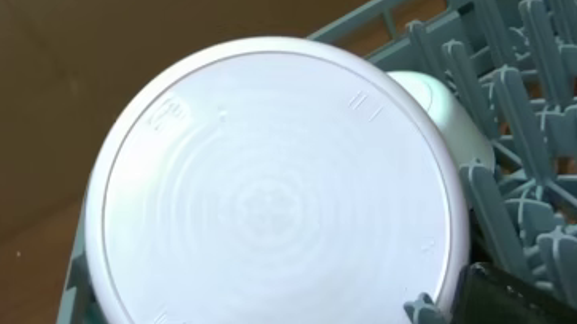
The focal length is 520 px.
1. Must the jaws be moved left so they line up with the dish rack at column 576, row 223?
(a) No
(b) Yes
(a) No
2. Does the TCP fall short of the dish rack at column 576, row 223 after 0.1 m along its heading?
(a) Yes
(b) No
(a) Yes
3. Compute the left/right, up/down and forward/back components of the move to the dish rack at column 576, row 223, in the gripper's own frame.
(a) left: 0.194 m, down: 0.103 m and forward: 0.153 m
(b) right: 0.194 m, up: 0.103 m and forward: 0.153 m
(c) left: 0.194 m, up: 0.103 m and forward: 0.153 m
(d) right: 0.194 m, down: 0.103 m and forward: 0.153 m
(d) right: 0.194 m, down: 0.103 m and forward: 0.153 m
